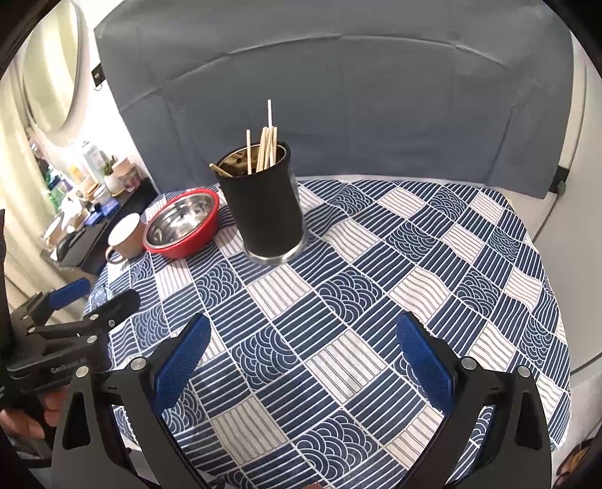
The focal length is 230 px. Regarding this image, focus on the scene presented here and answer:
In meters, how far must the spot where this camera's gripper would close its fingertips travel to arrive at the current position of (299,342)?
0.179

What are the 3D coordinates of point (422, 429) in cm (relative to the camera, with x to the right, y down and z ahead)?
(14.4, 20.9, 18.1)

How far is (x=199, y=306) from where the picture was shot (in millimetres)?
345

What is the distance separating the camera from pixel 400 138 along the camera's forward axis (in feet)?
1.329

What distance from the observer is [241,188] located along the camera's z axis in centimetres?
28.1

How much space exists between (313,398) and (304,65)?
0.519 m

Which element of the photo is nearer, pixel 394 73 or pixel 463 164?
pixel 394 73

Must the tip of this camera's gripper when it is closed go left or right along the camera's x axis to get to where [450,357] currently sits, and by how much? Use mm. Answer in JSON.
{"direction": "right", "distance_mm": 58}

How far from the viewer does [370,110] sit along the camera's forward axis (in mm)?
373

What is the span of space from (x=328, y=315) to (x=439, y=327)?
0.519ft

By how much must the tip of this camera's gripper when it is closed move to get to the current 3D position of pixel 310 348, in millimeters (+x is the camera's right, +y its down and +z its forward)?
(13, 90, 150)

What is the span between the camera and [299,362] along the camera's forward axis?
269 millimetres

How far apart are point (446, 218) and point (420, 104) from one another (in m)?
0.229

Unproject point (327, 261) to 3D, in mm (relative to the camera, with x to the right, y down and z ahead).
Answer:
(43, 18, 361)

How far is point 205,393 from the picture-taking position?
0.250 meters

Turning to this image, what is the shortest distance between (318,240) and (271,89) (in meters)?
0.309

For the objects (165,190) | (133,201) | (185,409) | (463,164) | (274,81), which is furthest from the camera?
(165,190)

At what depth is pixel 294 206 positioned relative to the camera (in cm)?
33.1

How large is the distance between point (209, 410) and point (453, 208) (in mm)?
549

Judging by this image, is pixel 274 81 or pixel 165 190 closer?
pixel 274 81

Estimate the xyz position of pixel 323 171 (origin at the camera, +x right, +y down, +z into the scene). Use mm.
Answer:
(55, -178, 505)

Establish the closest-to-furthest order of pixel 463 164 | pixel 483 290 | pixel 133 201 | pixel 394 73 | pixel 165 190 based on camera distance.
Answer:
pixel 483 290, pixel 394 73, pixel 463 164, pixel 133 201, pixel 165 190

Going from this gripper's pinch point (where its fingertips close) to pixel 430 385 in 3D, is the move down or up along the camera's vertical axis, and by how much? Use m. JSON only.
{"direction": "down", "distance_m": 0.018}

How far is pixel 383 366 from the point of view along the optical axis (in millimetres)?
246

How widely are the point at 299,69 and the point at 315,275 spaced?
370mm

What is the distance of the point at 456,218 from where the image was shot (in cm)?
38.4

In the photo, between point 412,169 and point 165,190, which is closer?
point 412,169
